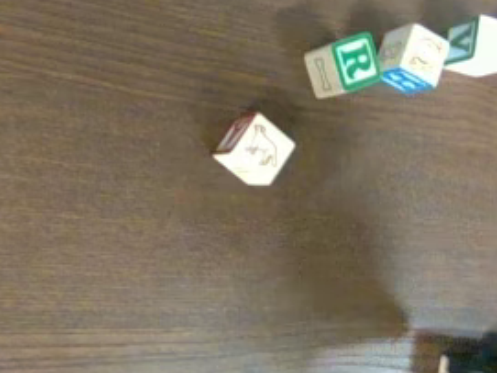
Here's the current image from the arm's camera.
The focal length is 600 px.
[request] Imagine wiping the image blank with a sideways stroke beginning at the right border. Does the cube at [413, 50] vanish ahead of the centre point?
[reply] yes
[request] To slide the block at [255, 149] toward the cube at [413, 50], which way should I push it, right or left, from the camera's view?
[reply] right
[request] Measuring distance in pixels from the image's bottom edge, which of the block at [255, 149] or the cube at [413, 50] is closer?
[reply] the block
